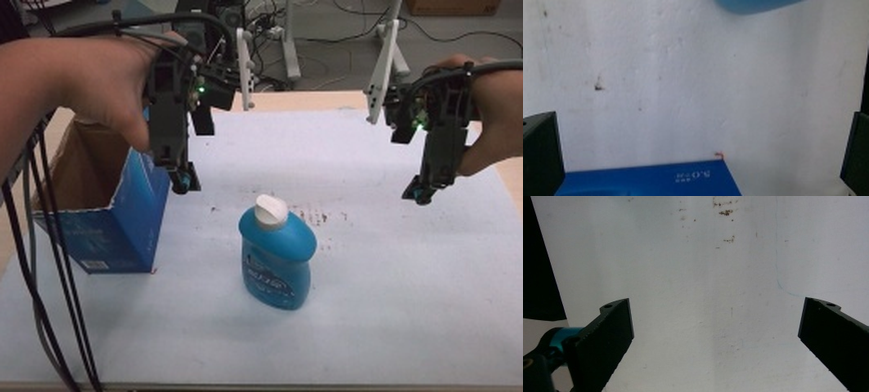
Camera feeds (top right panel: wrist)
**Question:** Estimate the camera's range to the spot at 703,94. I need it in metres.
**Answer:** Somewhere near 0.283 metres.

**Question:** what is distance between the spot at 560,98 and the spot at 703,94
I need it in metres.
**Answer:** Roughly 0.133 metres.

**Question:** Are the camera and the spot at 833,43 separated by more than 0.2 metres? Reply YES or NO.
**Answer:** YES

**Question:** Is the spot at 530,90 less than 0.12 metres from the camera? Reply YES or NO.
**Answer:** NO

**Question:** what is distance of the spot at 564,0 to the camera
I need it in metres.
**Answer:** About 0.248 metres.

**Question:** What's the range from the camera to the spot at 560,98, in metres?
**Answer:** I'd estimate 0.265 metres.

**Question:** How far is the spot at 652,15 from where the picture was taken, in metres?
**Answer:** Maybe 0.261 metres.

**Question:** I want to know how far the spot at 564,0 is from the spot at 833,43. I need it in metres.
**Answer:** About 0.245 metres.

